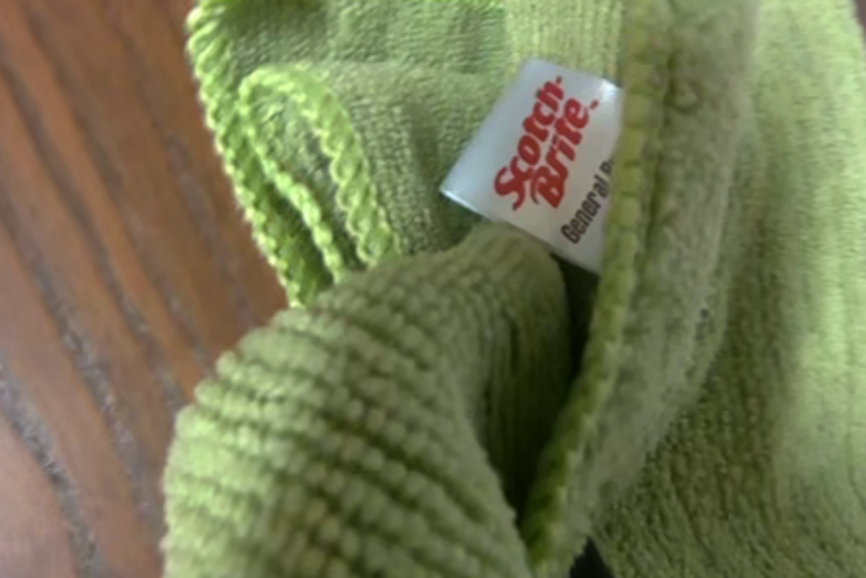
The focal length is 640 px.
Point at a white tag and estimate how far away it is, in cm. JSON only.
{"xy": [531, 173], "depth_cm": 9.4}
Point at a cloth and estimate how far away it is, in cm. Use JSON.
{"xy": [688, 451], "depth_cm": 10.3}
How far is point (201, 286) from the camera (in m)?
0.108
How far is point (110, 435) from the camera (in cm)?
10.0
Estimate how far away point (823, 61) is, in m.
0.120
